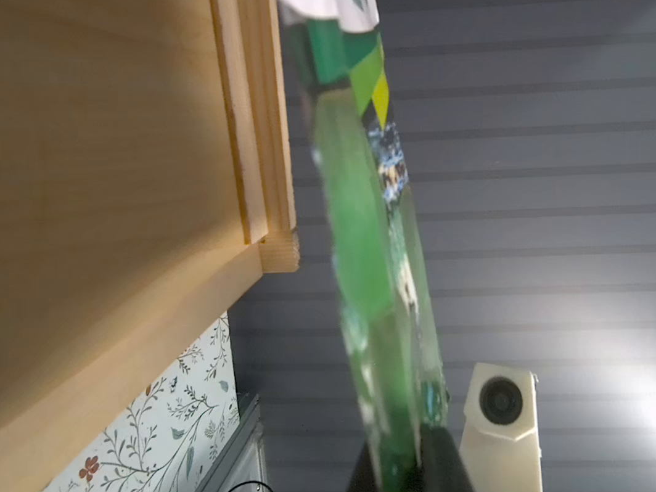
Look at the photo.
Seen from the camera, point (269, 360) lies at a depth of 0.705 metres.
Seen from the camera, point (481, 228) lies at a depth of 0.580 metres.
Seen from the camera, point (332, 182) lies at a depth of 0.062 metres.
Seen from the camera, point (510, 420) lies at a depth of 0.204 metres.
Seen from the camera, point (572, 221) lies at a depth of 0.547 metres.
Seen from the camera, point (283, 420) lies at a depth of 0.725 metres.
